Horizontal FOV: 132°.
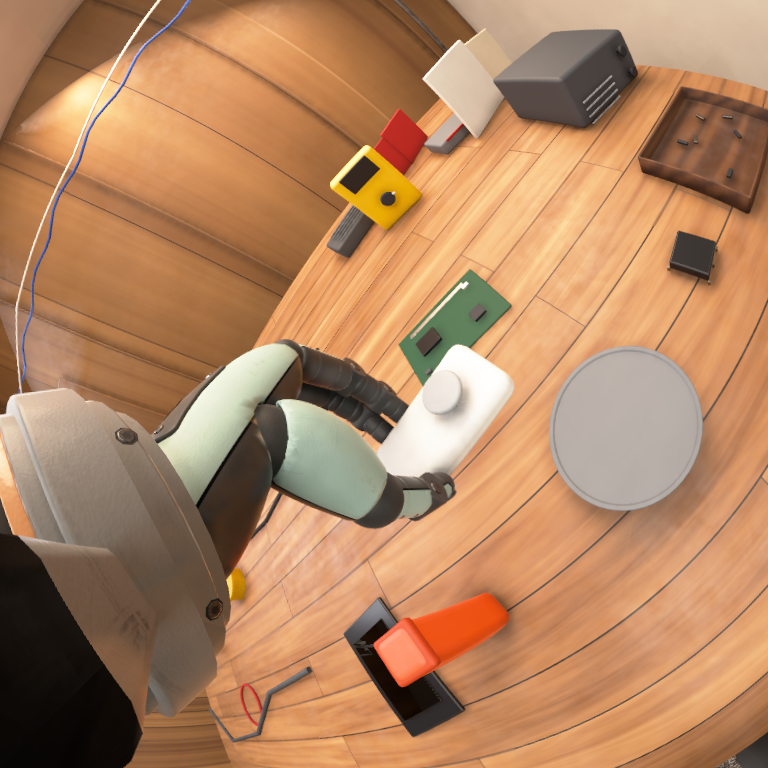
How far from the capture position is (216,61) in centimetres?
74.4

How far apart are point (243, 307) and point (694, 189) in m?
1.659

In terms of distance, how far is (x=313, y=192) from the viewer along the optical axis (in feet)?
4.238

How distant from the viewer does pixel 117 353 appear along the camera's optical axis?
1.278 metres

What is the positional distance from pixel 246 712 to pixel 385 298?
1274 millimetres

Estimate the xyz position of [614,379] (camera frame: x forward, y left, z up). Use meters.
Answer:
(0.295, -0.246, 0.005)

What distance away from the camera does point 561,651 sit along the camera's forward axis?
262mm

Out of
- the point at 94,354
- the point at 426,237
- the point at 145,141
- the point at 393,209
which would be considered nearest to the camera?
the point at 426,237

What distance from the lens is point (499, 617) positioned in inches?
12.10

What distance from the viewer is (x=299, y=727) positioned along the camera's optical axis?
46.1 cm

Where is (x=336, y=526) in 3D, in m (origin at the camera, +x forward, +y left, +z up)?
(0.601, 0.092, -0.277)

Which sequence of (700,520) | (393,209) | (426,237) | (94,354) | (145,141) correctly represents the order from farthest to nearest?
(94,354), (145,141), (393,209), (426,237), (700,520)

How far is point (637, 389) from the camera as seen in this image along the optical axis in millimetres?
274

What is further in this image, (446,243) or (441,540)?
(446,243)

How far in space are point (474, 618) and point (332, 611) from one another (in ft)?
1.194

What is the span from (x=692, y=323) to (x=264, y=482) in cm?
46.0

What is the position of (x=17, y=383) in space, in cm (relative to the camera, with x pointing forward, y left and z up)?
(101.0, 200.1, 0.3)

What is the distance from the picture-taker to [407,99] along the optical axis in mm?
1150

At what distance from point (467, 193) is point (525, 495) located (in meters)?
0.623

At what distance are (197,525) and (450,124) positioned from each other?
1.037 meters

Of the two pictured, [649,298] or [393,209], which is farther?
[393,209]

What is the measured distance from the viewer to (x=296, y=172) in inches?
47.41

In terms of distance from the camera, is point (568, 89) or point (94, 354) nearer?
point (568, 89)
